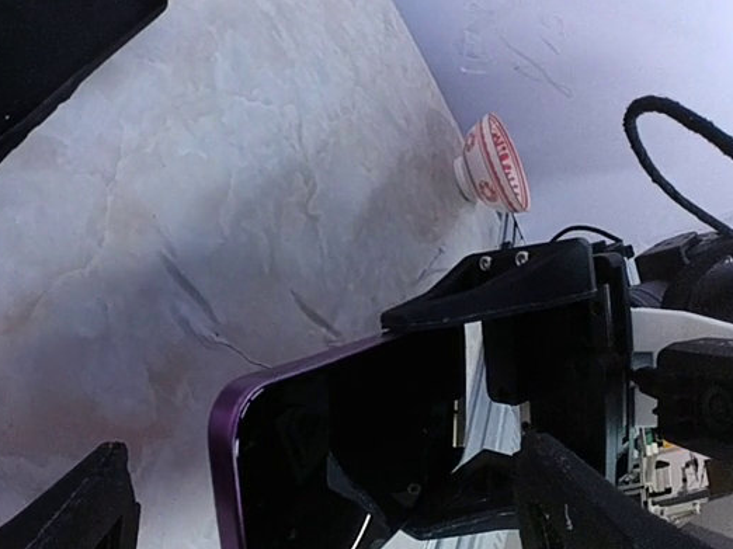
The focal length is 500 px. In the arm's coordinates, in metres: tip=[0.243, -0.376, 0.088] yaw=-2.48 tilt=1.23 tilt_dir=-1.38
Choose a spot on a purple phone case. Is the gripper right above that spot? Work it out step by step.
Purple phone case: at (230, 405)
Going straight down, the gripper lands at: (280, 471)
Offset right in the image ≈ -0.018 m
Offset up in the image ≈ 0.013 m
Image right, in the arm's axes = (cos(yaw), sin(yaw)) = (cos(-2.48), sin(-2.48)) = (-0.789, -0.614)
Image up, in the arm's axes = (-sin(yaw), cos(yaw)) = (0.614, -0.789)
Move = offset right · image right + offset up · image up = -0.018 · (-0.789, -0.614) + 0.013 · (0.614, -0.789) = (0.022, 0.001) m
New position = tip + move = (0.243, -0.376) + (0.022, 0.001) = (0.265, -0.375) m
Distance to move = √(0.022² + 0.001²) = 0.022 m
Lined up (within 0.02 m)? 0.022 ≥ 0.02, so no
